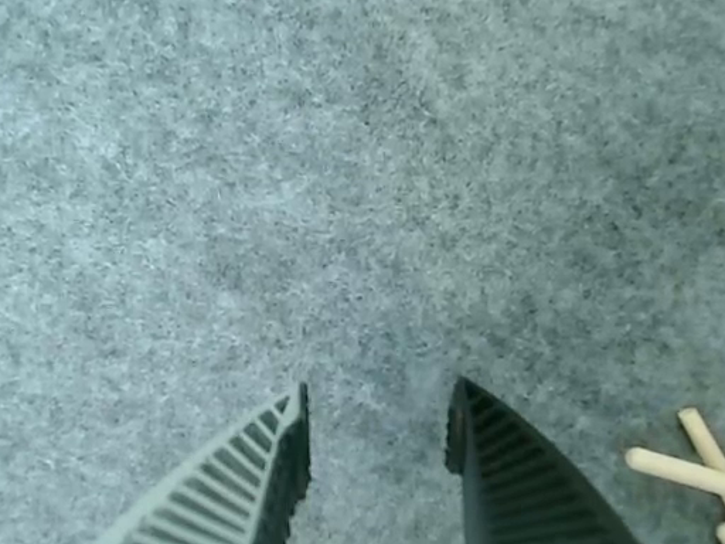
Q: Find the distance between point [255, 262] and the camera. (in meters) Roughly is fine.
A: 0.16 m
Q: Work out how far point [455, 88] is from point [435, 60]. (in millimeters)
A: 8 mm
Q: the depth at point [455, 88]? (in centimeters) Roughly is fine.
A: 16 cm
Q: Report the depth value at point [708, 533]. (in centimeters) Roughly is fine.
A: 16 cm
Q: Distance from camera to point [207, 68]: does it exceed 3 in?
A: yes
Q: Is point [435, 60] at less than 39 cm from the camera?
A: yes
